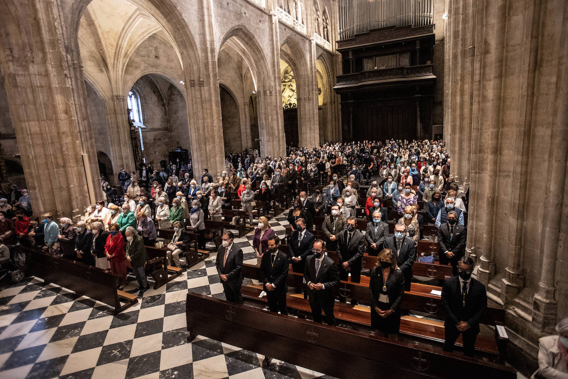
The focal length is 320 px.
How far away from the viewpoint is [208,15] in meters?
15.4

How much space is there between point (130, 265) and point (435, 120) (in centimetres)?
2627

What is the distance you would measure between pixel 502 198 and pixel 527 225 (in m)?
0.65

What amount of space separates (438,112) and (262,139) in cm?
1504

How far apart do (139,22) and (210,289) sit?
18.3 m

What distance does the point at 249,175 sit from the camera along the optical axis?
14414 millimetres

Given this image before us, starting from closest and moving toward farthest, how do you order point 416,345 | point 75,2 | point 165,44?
1. point 416,345
2. point 75,2
3. point 165,44

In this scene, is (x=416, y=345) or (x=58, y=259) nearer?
(x=416, y=345)

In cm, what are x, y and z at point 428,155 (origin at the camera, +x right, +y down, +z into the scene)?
(706, -167, 1577)

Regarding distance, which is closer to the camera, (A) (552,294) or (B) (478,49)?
(A) (552,294)

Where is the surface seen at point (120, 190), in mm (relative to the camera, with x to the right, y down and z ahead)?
(-8103, 31, 15984)

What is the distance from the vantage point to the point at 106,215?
27.6ft

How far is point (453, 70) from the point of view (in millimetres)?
12078

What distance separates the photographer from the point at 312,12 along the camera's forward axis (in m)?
26.2

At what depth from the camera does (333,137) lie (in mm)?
33031

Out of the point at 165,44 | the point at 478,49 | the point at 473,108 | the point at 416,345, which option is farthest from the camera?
the point at 165,44

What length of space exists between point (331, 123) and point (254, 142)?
8.08 meters

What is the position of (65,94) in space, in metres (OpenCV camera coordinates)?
(-6.47, -2.80, 9.51)

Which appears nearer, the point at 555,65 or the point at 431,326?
the point at 555,65

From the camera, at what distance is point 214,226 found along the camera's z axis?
881cm

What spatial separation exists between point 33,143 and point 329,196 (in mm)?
8577

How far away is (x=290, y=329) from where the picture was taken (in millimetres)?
4164

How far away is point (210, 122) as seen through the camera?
15773 mm
